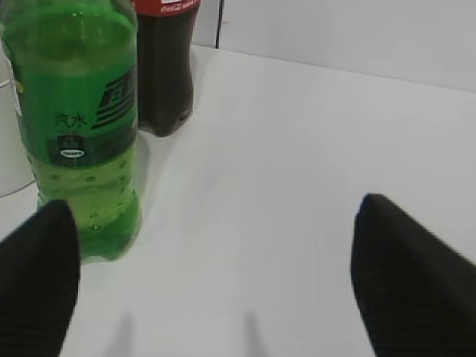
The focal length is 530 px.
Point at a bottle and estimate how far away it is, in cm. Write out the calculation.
Position in the image: (68, 29)
Edges: (13, 74), (134, 72)
Span in pixels = √((134 − 13)² + (74 − 72)²) = 121 px
Actual span ≈ 4.7 cm
Distance = focal length × actual span ÷ span in pixels = 530 × 4.7 ÷ 121 = 20.6 cm
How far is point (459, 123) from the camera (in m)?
0.41
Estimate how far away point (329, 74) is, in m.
0.45
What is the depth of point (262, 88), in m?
0.43
